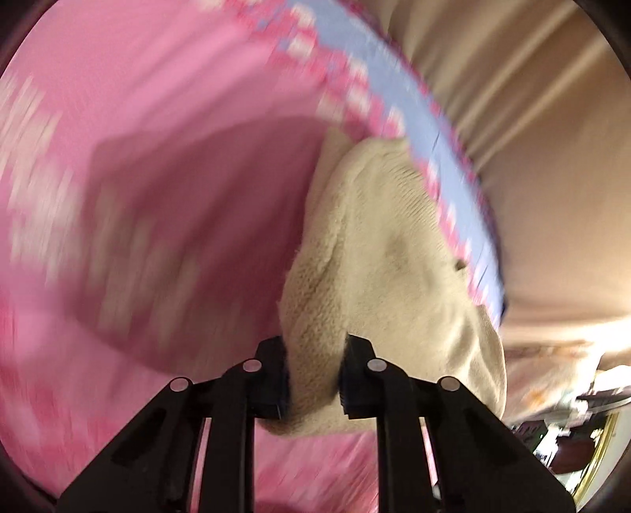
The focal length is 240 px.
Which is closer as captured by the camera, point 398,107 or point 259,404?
point 259,404

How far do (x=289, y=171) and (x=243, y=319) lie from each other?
0.106 meters

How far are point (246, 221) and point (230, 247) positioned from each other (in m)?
0.020

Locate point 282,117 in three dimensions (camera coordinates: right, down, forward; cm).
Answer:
(-2.6, -10.9, 16.4)

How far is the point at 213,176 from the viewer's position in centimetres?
13.2

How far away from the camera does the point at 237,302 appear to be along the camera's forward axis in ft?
0.459

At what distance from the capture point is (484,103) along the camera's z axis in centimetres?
30.2

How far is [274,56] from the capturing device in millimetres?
159

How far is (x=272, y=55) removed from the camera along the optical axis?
0.519 ft

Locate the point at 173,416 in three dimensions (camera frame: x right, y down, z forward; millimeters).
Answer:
(-42, 47, 51)

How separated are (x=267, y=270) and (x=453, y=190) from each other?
37.4cm

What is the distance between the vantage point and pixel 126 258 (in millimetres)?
101

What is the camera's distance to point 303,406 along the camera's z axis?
80 millimetres

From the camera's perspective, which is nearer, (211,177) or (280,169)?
(211,177)

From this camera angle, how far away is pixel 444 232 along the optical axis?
0.332 metres

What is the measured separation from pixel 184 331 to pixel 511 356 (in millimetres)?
1100

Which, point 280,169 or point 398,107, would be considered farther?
point 398,107

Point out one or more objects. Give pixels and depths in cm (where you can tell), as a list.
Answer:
- pink blanket (158,118): 10.7 cm
- small cream knitted garment (379,253)
